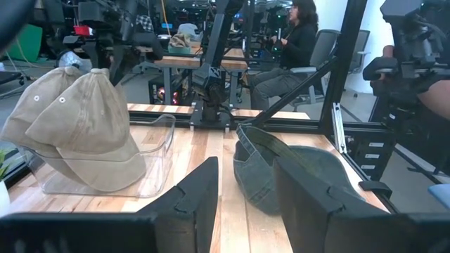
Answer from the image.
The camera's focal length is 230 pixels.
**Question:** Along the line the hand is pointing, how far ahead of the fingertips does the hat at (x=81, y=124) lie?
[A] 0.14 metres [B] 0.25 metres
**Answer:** [B]

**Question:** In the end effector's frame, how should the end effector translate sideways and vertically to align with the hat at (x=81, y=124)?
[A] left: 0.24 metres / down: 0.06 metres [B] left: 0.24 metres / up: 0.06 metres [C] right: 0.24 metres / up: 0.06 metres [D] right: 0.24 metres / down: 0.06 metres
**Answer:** [A]

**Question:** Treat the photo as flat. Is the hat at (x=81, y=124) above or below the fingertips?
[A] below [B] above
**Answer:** [B]

